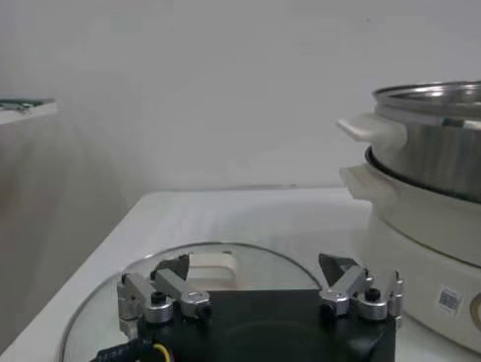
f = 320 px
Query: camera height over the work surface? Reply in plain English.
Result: It's 10.2 inches up.
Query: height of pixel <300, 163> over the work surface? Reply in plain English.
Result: Its height is 2.0 inches.
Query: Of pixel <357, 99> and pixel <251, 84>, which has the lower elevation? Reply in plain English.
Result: Pixel <357, 99> is lower.
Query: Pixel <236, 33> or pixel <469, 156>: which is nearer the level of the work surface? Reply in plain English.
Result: Pixel <469, 156> is lower.
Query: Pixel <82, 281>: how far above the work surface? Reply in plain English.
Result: It's 0.0 inches up.
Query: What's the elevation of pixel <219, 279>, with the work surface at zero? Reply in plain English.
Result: It's 2.1 inches up.
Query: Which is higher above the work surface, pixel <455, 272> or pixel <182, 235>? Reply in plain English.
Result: It's pixel <455, 272>.
